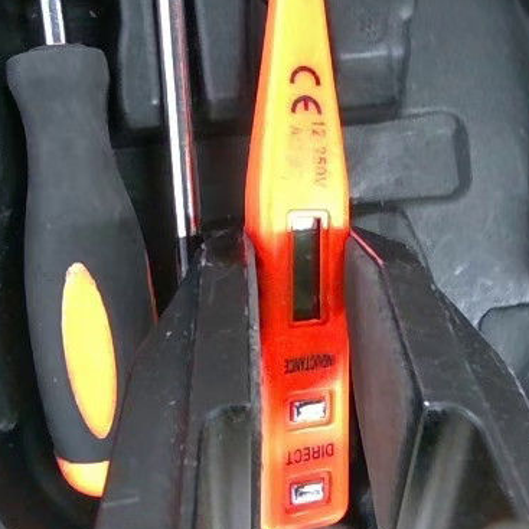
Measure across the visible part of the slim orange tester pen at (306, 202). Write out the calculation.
Actual size ≈ 1.7 cm
Opposite edges: (245, 202), (348, 202)
Size in the image = 348 - 245 = 103 px
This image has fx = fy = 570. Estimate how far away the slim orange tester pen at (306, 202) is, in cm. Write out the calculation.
Distance = focal length * actual size / size in the image = 570 * 1.7 / 103 = 9.4 cm
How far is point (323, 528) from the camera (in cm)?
9.9
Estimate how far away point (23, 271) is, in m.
0.106
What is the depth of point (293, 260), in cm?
9.2
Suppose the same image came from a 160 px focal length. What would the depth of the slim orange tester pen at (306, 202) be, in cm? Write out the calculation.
Distance = focal length * actual size / size in the image = 160 * 1.7 / 103 = 2.6 cm
